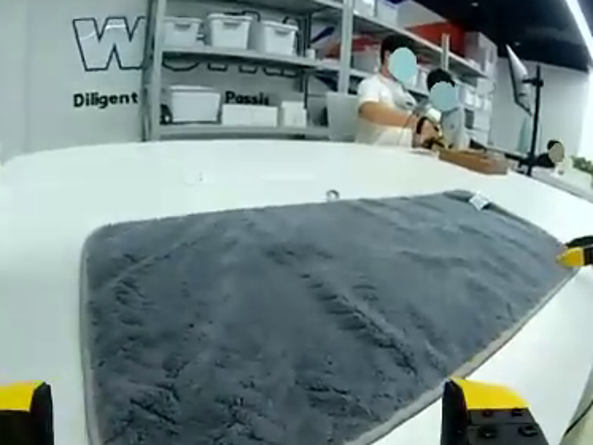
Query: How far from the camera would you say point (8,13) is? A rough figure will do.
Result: It's 1.4 metres away.
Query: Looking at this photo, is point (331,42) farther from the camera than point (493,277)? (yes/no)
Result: Yes
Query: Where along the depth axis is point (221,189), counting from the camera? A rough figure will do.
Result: Close to 0.5 metres.
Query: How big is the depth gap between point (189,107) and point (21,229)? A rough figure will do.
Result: By about 2.0 metres.
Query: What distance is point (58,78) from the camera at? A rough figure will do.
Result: It's 1.9 metres away.
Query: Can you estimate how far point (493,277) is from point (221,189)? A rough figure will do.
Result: The distance is about 0.4 metres.
